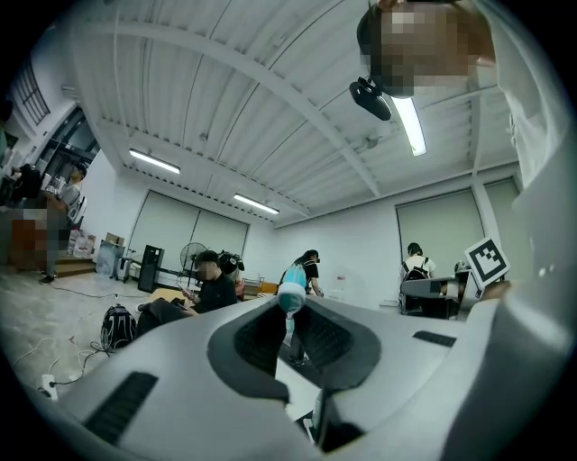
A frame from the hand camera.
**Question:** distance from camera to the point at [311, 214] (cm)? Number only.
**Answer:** 384.1

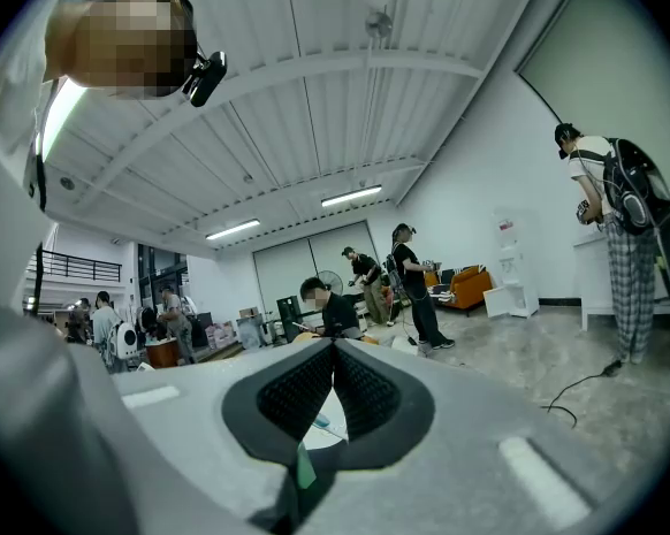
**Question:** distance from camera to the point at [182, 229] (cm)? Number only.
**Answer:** 287.0

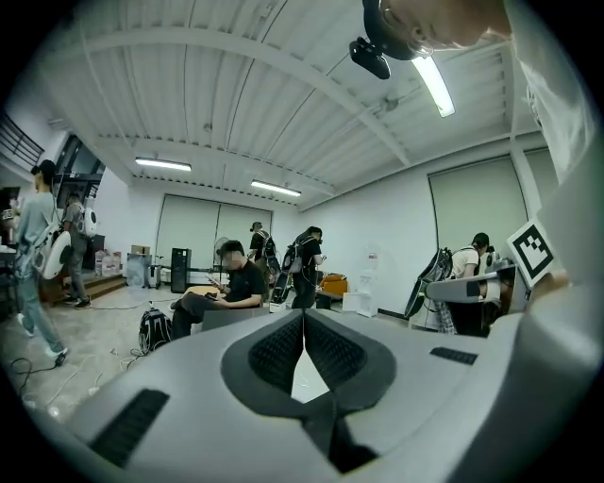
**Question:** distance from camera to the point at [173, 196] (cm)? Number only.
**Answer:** 306.6

